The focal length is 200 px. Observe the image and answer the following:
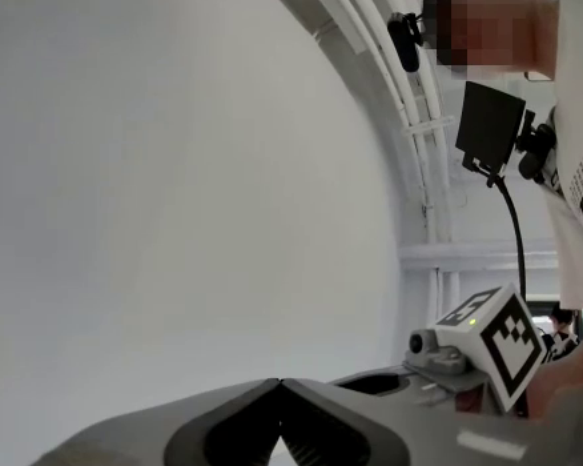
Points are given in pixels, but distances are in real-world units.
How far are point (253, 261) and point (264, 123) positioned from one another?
0.40 m

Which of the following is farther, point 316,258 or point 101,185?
point 316,258

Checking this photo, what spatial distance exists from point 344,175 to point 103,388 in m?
1.09

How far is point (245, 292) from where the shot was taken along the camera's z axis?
429 millimetres

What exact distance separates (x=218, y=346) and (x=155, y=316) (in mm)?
150

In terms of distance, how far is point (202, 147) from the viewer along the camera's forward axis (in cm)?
40.1

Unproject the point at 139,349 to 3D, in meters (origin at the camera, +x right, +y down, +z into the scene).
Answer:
(-0.248, 0.180, 0.236)

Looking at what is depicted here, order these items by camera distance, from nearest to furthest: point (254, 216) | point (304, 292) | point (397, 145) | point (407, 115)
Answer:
point (254, 216) → point (304, 292) → point (407, 115) → point (397, 145)

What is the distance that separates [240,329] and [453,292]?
83.17 inches

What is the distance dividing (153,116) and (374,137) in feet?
5.67

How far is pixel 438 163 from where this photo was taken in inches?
67.25

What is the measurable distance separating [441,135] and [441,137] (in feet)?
0.08

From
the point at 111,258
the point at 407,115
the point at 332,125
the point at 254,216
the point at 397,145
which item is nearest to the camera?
the point at 111,258

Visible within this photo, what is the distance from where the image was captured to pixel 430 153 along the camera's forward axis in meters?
1.72

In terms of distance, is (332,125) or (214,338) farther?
(332,125)

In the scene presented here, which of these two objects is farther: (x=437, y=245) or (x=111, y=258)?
(x=437, y=245)

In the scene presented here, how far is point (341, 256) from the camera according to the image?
0.83 m

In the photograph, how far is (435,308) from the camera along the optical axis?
163.5 cm

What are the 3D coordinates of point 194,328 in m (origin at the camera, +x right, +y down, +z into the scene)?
(-0.182, 0.175, 0.322)

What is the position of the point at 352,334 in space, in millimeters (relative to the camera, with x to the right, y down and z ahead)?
(299, 476, 862)

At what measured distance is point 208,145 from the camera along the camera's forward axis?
0.41m

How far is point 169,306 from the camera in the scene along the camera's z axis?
294 millimetres

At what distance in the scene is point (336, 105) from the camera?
3.484 feet
